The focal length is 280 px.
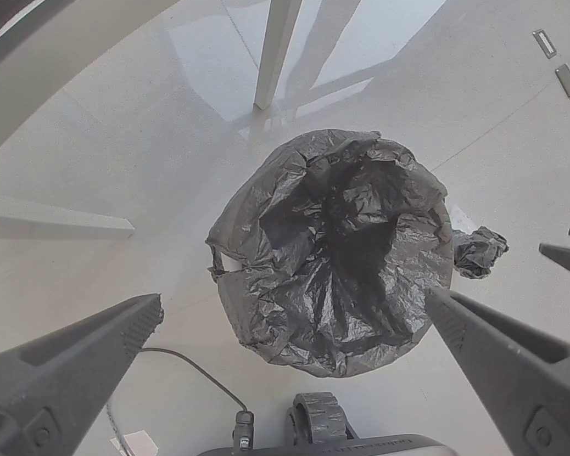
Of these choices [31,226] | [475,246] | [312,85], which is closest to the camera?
[31,226]

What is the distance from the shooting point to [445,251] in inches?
11.26

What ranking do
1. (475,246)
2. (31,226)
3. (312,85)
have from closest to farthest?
(31,226)
(475,246)
(312,85)

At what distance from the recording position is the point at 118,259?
1.452ft

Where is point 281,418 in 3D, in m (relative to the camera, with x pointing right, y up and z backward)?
(-0.005, -0.349, -0.488)

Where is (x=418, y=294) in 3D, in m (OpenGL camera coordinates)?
(0.138, -0.074, -0.288)

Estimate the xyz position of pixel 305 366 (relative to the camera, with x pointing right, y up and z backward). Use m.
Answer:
(0.018, -0.124, -0.250)

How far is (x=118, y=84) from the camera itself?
0.439 m

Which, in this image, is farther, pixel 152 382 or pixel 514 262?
pixel 514 262

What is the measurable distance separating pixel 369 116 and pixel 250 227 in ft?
1.370

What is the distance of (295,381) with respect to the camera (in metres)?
0.494

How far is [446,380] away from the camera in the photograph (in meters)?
0.552

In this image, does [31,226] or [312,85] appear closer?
[31,226]

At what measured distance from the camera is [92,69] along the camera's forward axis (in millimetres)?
428

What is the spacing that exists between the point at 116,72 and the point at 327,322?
21.69 inches

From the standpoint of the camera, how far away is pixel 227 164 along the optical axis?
0.477 metres

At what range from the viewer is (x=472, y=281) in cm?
56.5

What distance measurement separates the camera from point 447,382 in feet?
1.816

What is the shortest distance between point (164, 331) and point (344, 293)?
31.2 cm

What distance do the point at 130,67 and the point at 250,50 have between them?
0.794 feet

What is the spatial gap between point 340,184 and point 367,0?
0.570m

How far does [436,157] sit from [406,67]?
0.726ft

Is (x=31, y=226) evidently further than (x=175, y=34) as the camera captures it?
No
